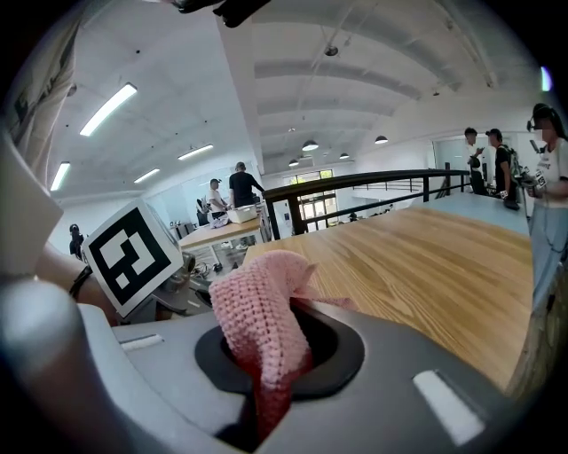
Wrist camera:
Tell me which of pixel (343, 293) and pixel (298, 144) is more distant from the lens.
My answer is pixel (298, 144).
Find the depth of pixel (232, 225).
Roughly 1.40 metres.
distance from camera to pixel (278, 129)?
That's 4.34 metres.
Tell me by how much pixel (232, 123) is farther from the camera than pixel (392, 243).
3.19 metres farther.
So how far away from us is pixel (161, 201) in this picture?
4.50 metres.
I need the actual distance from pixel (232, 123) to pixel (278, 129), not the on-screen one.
Estimated: 1.68 metres.
